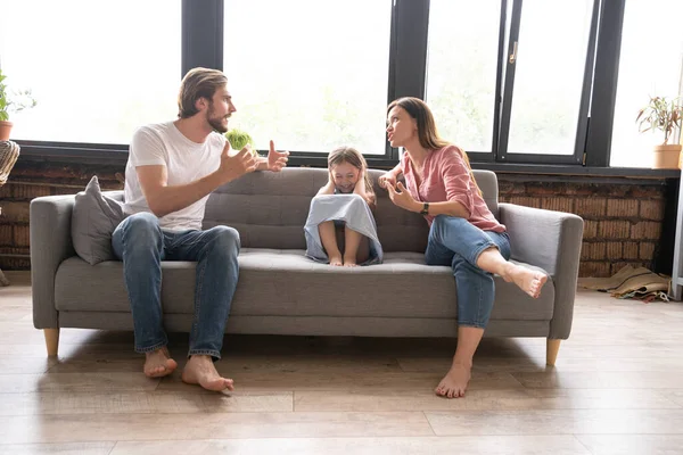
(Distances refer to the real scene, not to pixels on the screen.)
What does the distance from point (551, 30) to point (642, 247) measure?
1.75 m

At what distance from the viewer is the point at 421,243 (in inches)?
107

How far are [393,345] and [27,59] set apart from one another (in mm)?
3171

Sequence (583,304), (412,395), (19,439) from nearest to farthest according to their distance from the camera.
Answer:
(19,439) < (412,395) < (583,304)

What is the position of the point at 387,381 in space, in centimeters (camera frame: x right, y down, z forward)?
(17, 57, 198)

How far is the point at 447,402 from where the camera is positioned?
1.81 metres

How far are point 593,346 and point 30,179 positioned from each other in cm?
362

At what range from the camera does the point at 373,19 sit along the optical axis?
3.75 m

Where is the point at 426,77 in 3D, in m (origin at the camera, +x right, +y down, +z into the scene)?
(0.60, -1.06, 3.81)

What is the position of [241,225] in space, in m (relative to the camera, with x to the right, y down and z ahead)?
(-0.50, -0.01, 2.70)

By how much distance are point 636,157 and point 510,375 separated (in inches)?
110

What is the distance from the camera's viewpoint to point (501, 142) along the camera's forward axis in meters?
3.89

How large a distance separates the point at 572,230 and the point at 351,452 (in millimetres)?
1272

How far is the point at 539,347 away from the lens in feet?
8.05

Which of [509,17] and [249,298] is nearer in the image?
[249,298]

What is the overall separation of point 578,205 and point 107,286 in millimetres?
3289

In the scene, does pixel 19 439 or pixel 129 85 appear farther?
pixel 129 85

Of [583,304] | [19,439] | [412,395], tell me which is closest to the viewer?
[19,439]

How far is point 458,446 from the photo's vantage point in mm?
1495

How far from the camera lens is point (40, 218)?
2.02 metres

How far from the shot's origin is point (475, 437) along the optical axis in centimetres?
156

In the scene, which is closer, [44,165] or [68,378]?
[68,378]

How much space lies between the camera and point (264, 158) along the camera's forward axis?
2.74 meters
